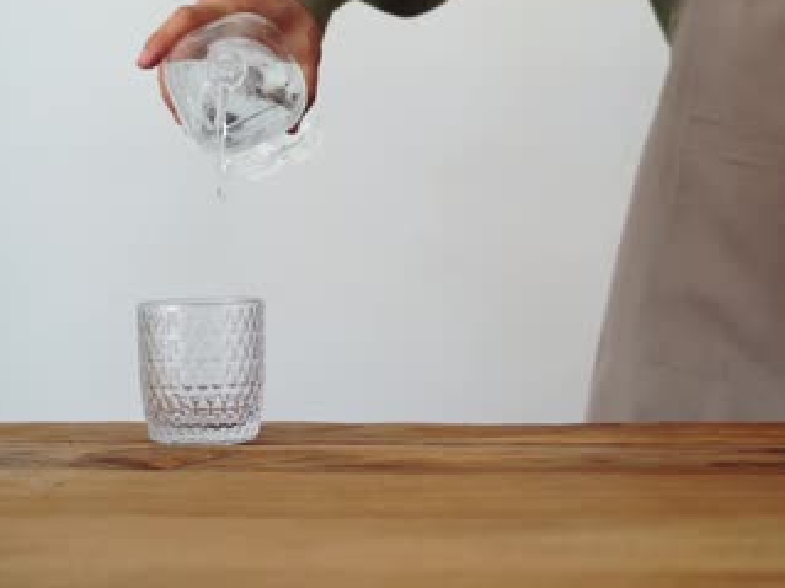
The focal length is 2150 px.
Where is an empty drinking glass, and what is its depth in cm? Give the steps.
Position in the image: (203, 367)
Edges: (203, 298), (203, 441)
Size in pixels = 441 − 298 = 143 px
Real size ≈ 9.2 cm
Depth = focal length × real size ÷ size in pixels = 2150 × 9.2 ÷ 143 = 138.3 cm
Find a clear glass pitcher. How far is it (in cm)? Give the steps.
Position in the image: (237, 92)
Edges: (205, 25), (274, 168)
Size in pixels = √((274 − 205)² + (168 − 25)²) = 159 px
Real size ≈ 11.0 cm
Depth = focal length × real size ÷ size in pixels = 2150 × 11.0 ÷ 159 = 148.7 cm
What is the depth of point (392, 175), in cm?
235.5
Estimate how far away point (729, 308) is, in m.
1.799
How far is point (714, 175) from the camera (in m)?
1.833
